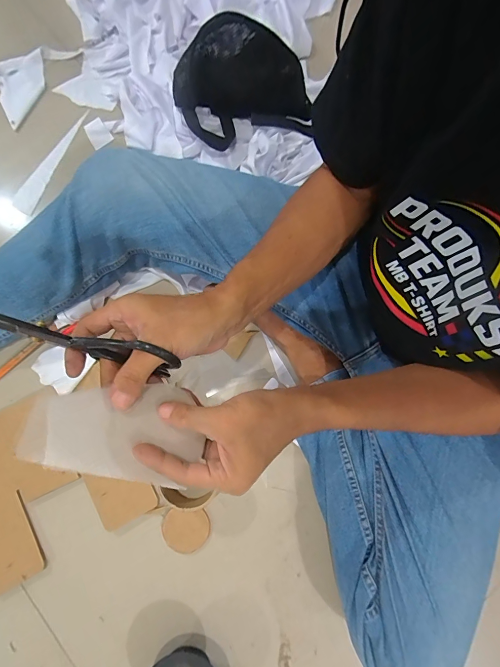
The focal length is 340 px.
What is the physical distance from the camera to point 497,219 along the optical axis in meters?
0.281

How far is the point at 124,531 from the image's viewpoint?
1.616 ft

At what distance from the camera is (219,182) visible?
473 millimetres

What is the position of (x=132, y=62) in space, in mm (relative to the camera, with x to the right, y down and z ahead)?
(-228, -520, 687)

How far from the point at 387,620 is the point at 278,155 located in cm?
68.9

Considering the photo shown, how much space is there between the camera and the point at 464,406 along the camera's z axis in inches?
12.61

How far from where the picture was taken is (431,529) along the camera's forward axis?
0.396 metres

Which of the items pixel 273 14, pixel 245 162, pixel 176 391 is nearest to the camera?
pixel 176 391

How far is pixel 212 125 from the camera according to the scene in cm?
67.0

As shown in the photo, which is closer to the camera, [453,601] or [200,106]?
[453,601]

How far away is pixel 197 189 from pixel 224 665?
0.666 metres

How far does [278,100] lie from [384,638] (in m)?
0.821

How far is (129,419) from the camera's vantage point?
0.292 m

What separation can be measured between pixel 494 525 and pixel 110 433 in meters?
0.445

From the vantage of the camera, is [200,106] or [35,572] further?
[200,106]

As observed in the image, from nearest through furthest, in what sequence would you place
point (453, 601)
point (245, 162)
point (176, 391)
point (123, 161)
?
point (176, 391) < point (453, 601) < point (123, 161) < point (245, 162)

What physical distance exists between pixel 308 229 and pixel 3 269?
429 millimetres

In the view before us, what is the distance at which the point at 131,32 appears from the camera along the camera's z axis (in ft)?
2.294

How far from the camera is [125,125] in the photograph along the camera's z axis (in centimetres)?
65.8

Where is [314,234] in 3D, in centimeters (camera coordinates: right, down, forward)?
(6.7, -10.3, 37.0)

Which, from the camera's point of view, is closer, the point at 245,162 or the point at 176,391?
the point at 176,391

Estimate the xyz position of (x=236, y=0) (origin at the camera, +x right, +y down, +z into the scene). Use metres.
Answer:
(-0.028, -0.631, 0.692)

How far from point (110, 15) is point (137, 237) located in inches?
21.82
